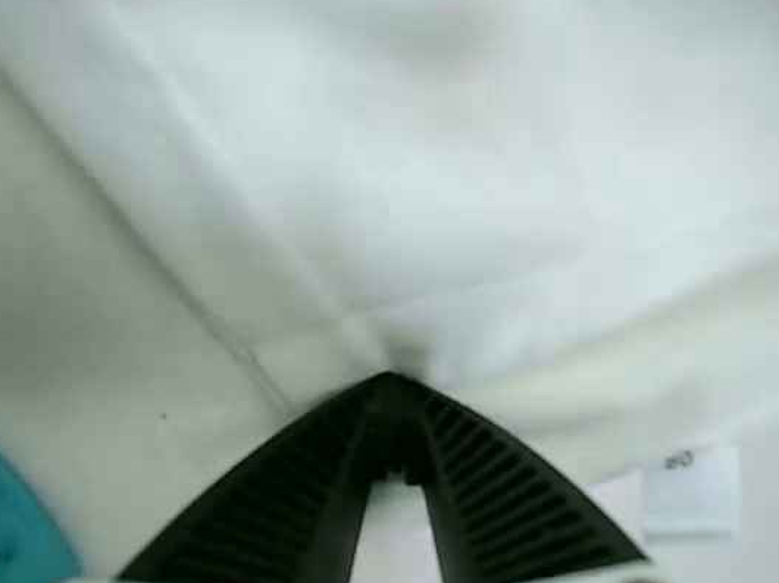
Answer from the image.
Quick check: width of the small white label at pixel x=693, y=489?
1.8cm.
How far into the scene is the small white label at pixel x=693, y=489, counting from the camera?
13.3cm.
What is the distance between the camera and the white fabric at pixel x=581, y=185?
13.2cm.
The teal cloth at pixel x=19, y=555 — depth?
12.7cm.
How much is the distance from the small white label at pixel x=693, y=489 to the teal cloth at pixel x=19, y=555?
13.1cm.
